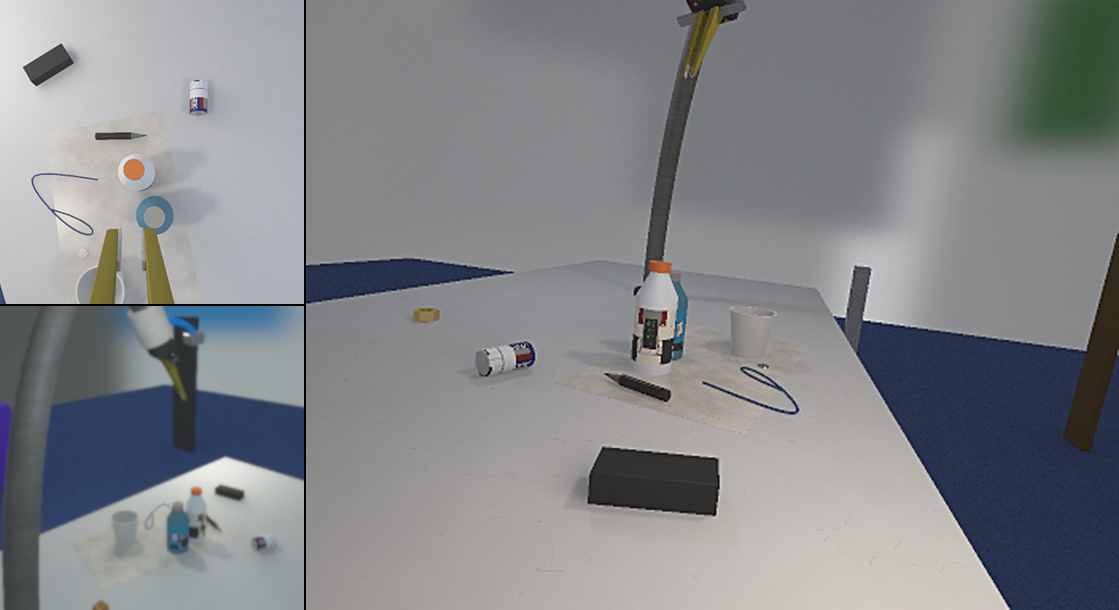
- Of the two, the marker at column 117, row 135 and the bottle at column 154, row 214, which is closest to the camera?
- The bottle
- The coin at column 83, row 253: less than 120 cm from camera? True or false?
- True
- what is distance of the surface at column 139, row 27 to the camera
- About 57.6 cm
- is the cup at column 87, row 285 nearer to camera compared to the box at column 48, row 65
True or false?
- True
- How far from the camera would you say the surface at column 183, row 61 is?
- About 56.2 cm
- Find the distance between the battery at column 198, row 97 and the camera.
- About 51.5 cm
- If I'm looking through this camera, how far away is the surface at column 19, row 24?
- About 58.4 cm
